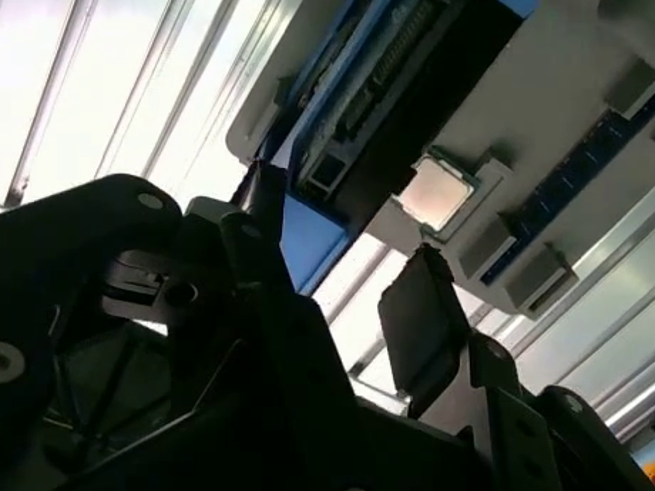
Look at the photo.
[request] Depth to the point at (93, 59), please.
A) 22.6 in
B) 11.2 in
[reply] B
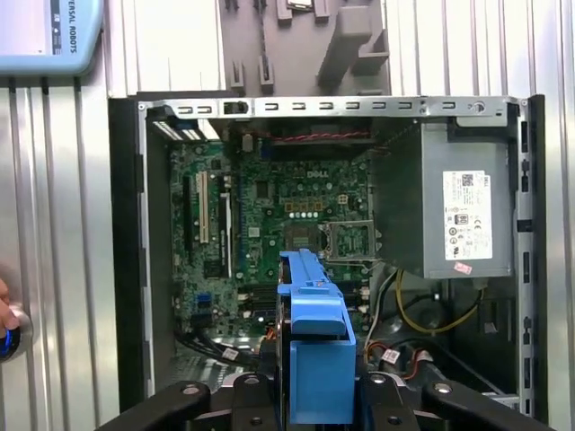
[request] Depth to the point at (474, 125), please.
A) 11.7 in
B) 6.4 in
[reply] A
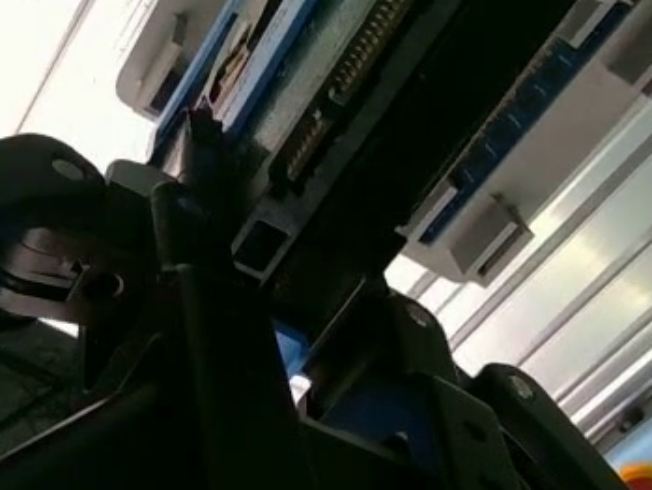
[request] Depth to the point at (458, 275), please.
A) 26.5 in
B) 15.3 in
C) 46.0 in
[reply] B
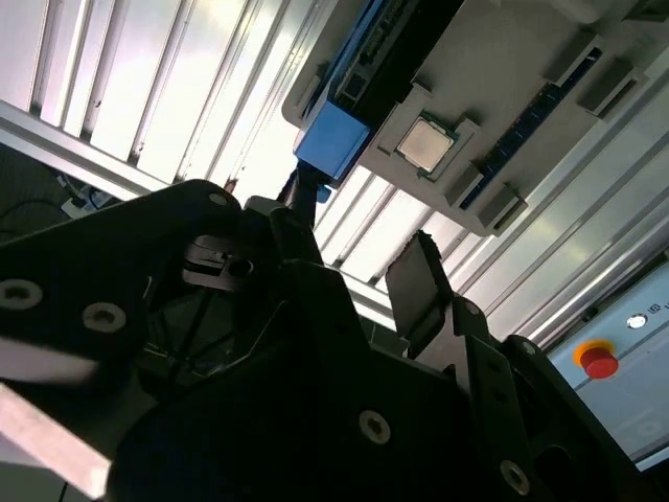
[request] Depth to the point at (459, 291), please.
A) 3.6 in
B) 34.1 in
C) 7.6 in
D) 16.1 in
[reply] D
